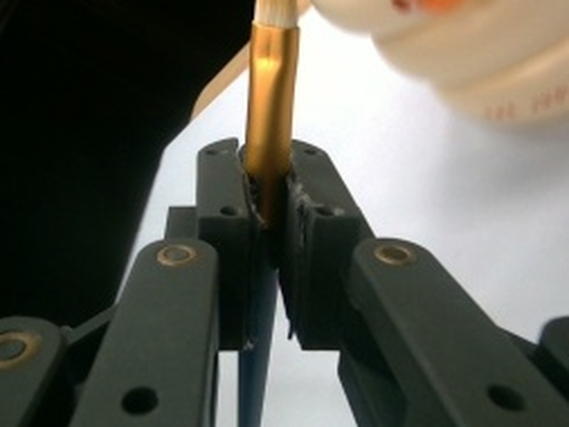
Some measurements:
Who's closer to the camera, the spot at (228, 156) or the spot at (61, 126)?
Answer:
The spot at (228, 156)
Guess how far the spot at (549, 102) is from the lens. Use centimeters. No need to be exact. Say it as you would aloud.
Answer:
Seventeen centimetres
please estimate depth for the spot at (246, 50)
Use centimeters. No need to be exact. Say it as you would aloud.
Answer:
Fifty-seven centimetres
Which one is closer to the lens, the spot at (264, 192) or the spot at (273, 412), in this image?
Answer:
The spot at (264, 192)
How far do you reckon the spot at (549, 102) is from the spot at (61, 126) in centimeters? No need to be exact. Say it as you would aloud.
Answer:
One hundred twenty-eight centimetres
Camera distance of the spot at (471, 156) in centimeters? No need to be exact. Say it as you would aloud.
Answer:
Twenty-one centimetres
